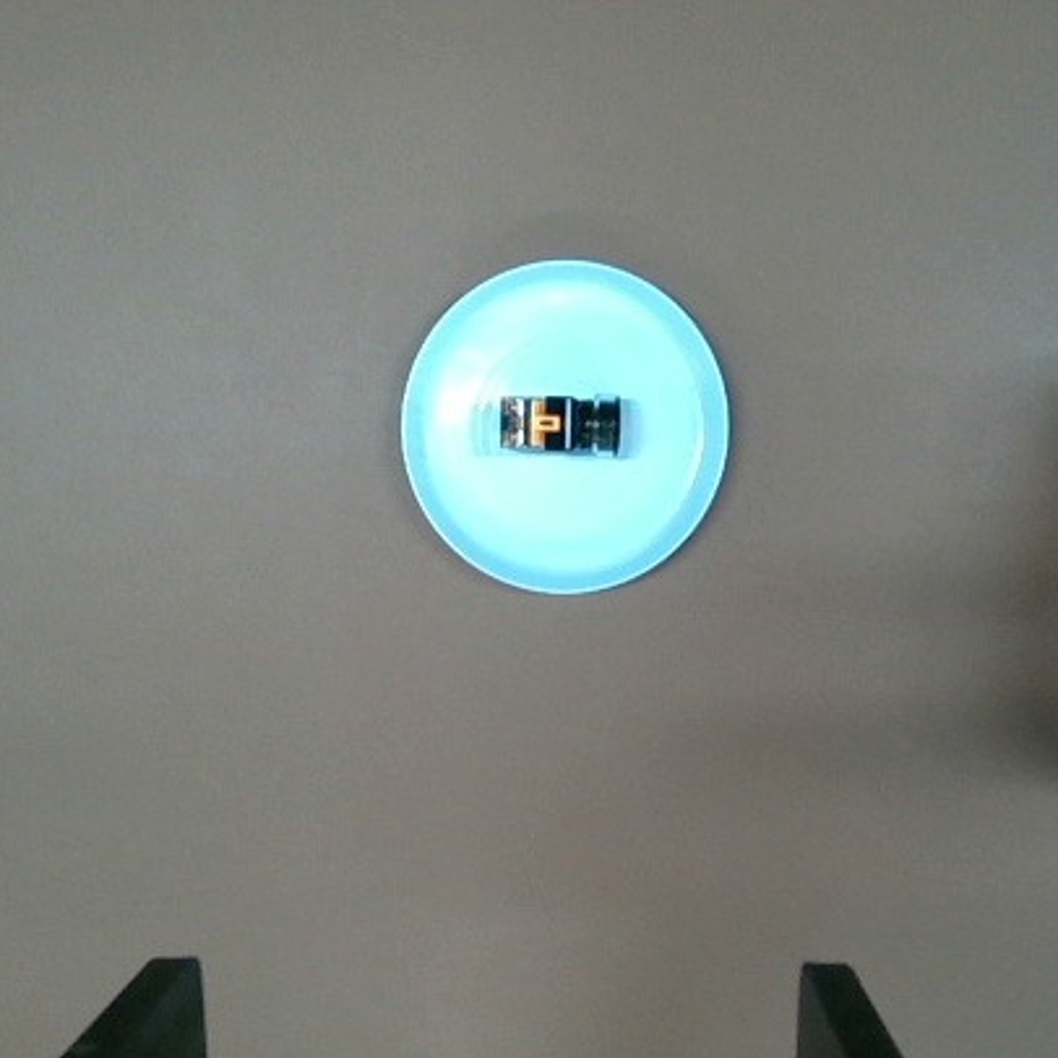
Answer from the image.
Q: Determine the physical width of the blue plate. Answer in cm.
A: 18.5
